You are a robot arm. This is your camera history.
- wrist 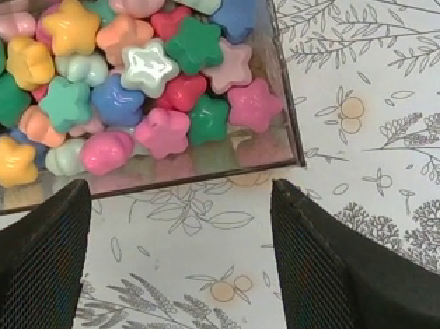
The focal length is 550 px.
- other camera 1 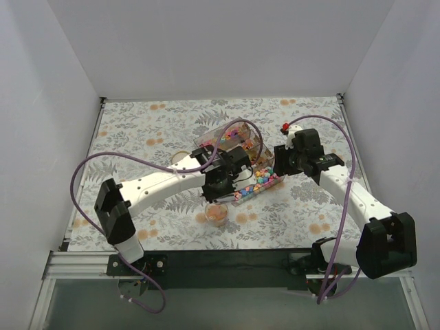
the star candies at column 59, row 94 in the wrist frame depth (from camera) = 23.0 cm
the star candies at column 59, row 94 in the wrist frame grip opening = 2.0 cm
